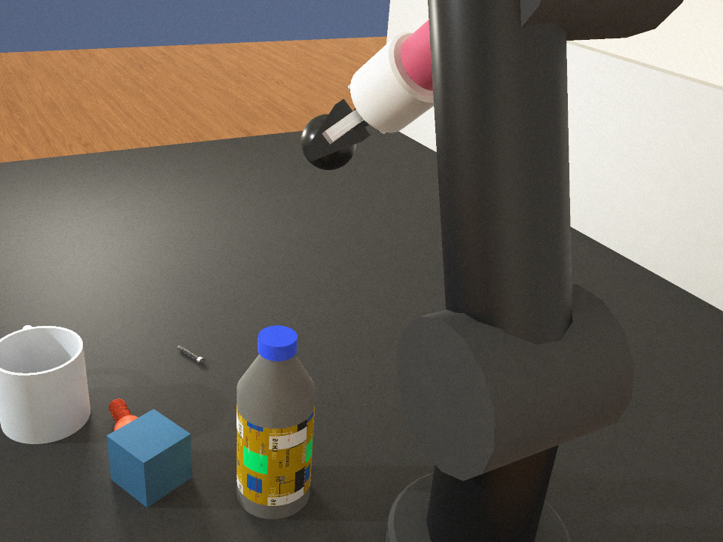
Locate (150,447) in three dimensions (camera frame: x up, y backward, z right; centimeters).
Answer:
(-14.5, -63.0, -17.4)

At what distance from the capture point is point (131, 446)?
24.77 inches

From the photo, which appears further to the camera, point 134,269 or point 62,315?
point 134,269

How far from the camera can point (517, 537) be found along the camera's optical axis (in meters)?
0.548

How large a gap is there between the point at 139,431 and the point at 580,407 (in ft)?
1.200

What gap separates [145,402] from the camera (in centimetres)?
75.7

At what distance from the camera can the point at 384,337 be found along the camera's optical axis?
893mm

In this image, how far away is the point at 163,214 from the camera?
1147 mm

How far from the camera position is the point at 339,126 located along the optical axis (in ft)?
1.985

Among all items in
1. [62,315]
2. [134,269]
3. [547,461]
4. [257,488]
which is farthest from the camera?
[134,269]

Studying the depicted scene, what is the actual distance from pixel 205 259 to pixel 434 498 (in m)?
0.561

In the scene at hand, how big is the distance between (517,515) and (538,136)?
0.264 meters

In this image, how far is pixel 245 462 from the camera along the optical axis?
0.618 meters

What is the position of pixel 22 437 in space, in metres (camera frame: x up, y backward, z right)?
(-0.150, -0.690, -0.306)

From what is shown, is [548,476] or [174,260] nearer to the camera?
[548,476]

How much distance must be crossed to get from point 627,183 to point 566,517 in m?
0.598

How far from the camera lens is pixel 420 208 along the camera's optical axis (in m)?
1.240
